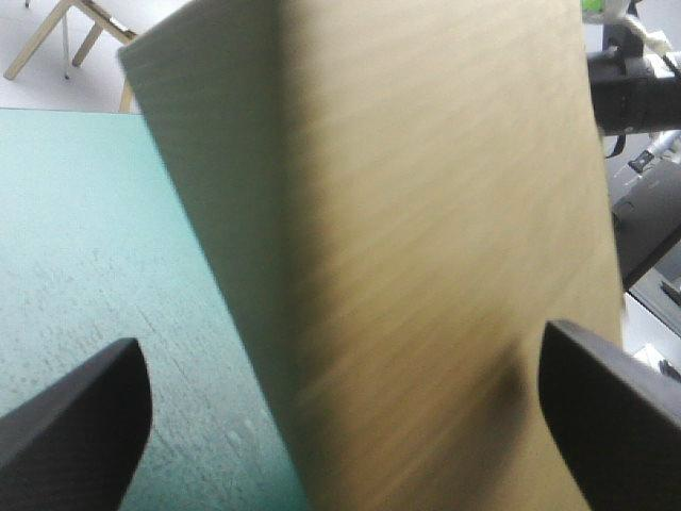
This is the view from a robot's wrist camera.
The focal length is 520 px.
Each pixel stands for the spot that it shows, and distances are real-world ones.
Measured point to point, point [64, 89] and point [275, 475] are 2122 millimetres apart.
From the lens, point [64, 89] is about 2122 millimetres away.
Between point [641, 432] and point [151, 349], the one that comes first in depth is point [641, 432].
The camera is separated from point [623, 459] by 89 millimetres.
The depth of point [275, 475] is 431 millimetres.
